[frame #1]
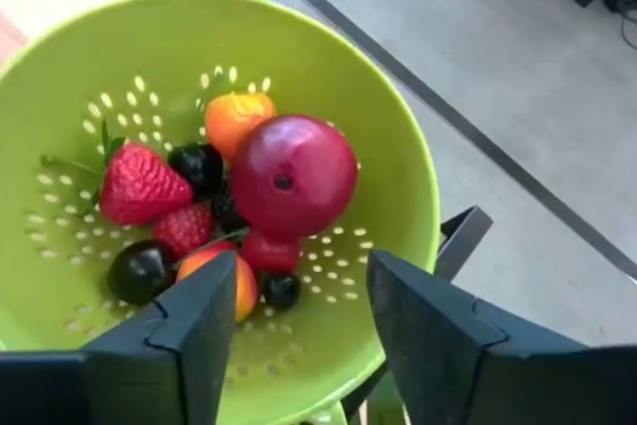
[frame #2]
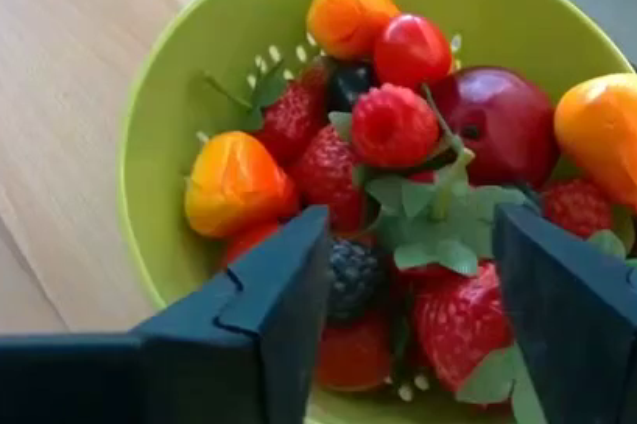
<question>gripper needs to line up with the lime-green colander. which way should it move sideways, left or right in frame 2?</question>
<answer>right</answer>
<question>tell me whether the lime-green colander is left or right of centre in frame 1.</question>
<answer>left</answer>
